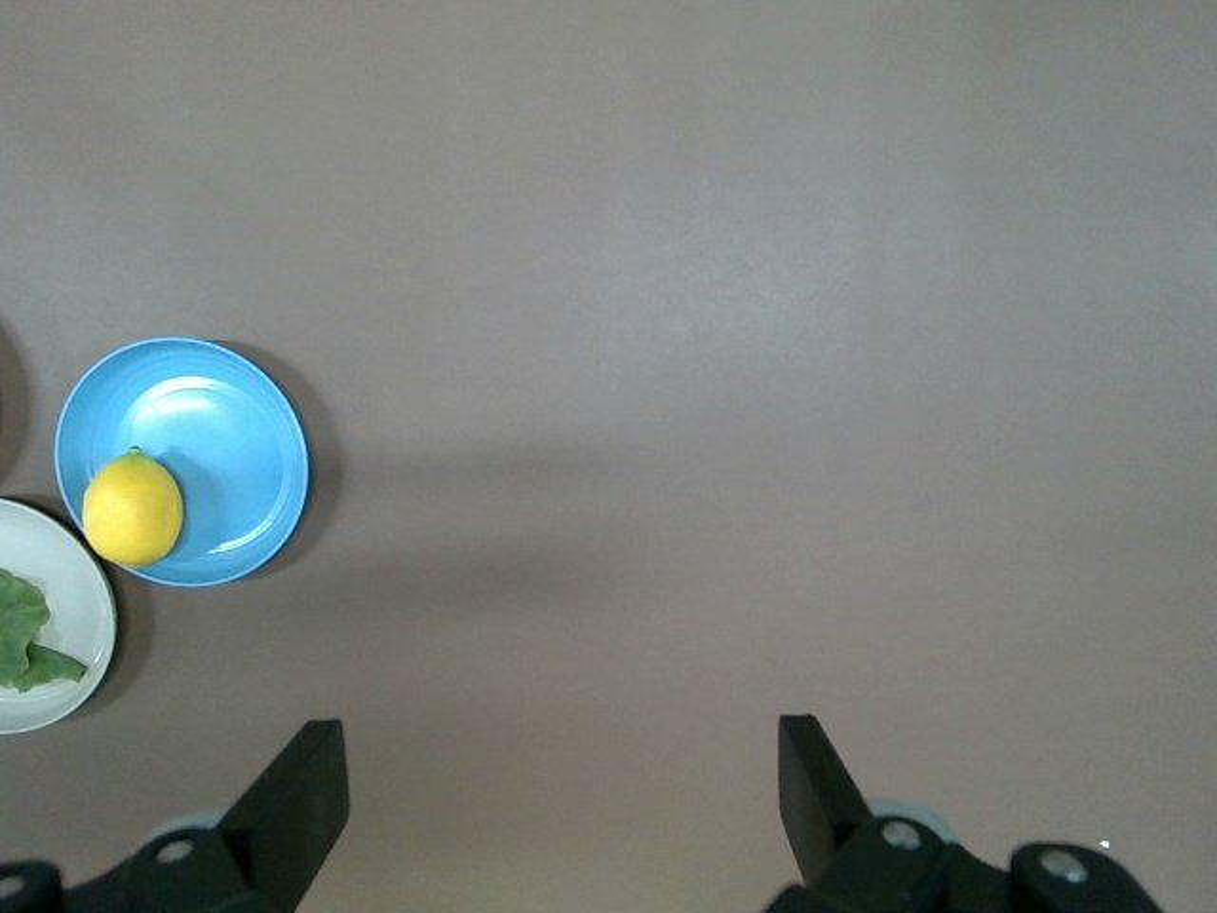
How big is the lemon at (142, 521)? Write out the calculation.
Physical span: about 7.5 cm
Opposite edges: (96, 475), (170, 549)
Span in pixels = sqrt((170 - 96)^2 + (549 - 475)^2) = 105 px
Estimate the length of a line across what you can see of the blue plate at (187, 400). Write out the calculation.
Physical span: about 19.8 cm
Opposite edges: (86, 375), (282, 544)
Span in pixels = sqrt((282 - 86)^2 + (544 - 375)^2) = 259 px
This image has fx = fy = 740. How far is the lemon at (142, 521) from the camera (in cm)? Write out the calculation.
Depth = focal length * physical span / span in pixels = 740 * 7.5 / 105 = 52.9 cm
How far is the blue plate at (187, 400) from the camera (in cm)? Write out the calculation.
Depth = focal length * physical span / span in pixels = 740 * 19.8 / 259 = 56.6 cm
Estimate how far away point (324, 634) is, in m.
0.618
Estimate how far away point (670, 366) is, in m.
0.585
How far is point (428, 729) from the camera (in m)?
0.629
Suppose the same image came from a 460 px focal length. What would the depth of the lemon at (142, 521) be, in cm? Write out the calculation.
Depth = focal length * physical span / span in pixels = 460 * 7.5 / 105 = 32.9 cm
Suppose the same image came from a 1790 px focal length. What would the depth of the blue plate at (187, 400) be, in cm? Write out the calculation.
Depth = focal length * physical span / span in pixels = 1790 * 19.8 / 259 = 136.8 cm
